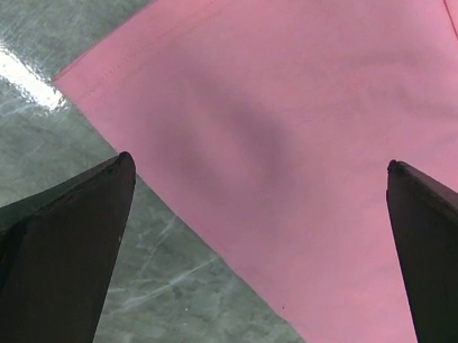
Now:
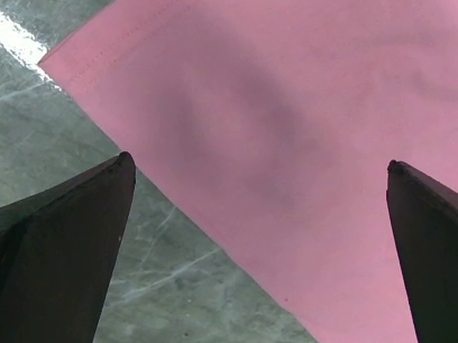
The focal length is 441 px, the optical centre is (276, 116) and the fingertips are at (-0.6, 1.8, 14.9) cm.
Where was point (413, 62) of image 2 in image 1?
[398, 78]
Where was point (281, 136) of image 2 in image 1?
[276, 148]
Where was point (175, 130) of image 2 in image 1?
[177, 142]
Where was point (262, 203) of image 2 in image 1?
[258, 212]
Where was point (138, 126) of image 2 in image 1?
[142, 139]
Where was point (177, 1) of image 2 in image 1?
[181, 24]
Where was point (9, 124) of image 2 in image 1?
[22, 135]
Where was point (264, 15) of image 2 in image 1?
[259, 36]
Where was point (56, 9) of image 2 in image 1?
[71, 28]
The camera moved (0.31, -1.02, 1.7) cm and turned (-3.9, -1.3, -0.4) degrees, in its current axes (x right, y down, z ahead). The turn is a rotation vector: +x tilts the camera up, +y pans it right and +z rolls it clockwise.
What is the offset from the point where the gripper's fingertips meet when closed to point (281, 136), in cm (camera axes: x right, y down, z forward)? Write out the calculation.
Match in image 1: (276, 148)
Lens distortion: small
With the camera's turn undone = (276, 148) rotated by (3.9, 1.3, 0.4) degrees = (286, 118)
Shift in y = 118 - 136 = -18 px
Pixels from centre = 118 - 116 = 2 px
Depth = (focal length * move down - pixels from centre * move ahead) / shift = (441 * (-1.02) - 2 * 1.7) / (-18) = (-449.82 - 3.4) / (-18) = -453.22 / (-18) = 25.2 cm
Right of the camera = (x - centre x) * depth / focal length = (281 - 276) * 25.2 / 441 = 0.3 cm
Down from the camera = (y - centre y) * depth / focal length = (136 - 116) * 25.2 / 441 = 1.1 cm
From the fingertips = (right, down, depth) - fingertips = (0.3, 1.1, 25.2) - (-0.6, 1.8, 14.9) = (0.9, -0.7, 10.3) cm
Would closing now pinch that exact spot? no
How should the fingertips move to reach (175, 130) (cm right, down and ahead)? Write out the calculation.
Match in image 1: (177, 142)
Lens distortion: small
With the camera's turn undone = (177, 142) rotated by (3.9, 1.3, 0.4) degrees = (188, 111)
Shift in y = 111 - 130 = -19 px
Pixels from centre = 111 - 116 = -5 px
Depth = (focal length * move down - pixels from centre * move ahead) / shift = (441 * (-1.02) - (-5) * 1.7) / (-19) = (-449.82 - (-8.5)) / (-19) = -441.32 / (-19) = 23.2 cm
Right of the camera = (x - centre x) * depth / focal length = (175 - 276) * 23.2 / 441 = -5.3 cm
Down from the camera = (y - centre y) * depth / focal length = (130 - 116) * 23.2 / 441 = 0.7 cm
From the fingertips = (right, down, depth) - fingertips = (-5.3, 0.7, 23.2) - (-0.6, 1.8, 14.9) = (-4.7, -1.1, 8.3) cm
Would closing now pinch that exact spot? no
